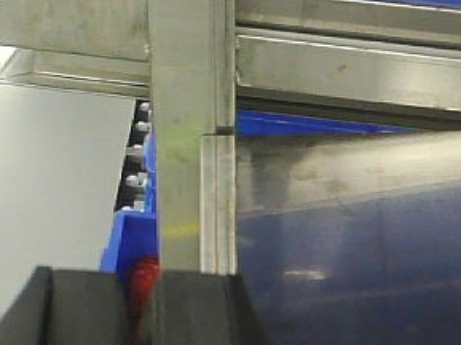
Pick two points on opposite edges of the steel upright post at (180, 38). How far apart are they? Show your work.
Actual size ~ 6.2 cm
Edges: (148, 39), (234, 38)
Size in pixels = sqrt((234 - 148)**2 + (39 - 38)**2) = 86 px
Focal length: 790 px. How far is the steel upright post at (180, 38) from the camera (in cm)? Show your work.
Depth = focal length * actual size / size in pixels = 790 * 6.2 / 86 = 57.0 cm
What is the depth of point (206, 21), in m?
0.56
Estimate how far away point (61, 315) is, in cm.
10.4
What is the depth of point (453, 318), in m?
0.35
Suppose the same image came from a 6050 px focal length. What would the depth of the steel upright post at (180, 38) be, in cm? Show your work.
Depth = focal length * actual size / size in pixels = 6050 * 6.2 / 86 = 436.2 cm
